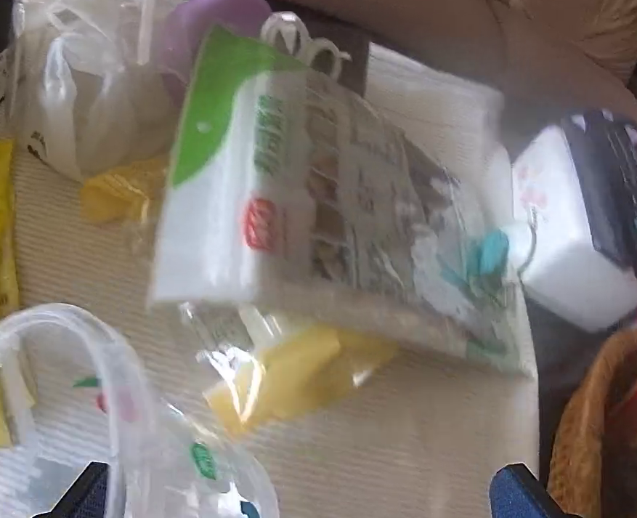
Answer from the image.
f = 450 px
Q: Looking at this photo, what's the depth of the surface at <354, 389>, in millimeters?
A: Looks like 264 millimeters.
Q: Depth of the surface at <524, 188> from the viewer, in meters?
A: Looks like 0.40 meters.
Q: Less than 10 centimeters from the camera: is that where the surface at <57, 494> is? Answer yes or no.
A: No
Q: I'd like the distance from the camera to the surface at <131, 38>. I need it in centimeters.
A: I'd say 24 centimeters.
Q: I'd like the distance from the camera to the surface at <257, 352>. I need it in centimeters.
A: It's about 21 centimeters away.
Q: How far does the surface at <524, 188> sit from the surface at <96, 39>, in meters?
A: They're about 0.37 meters apart.
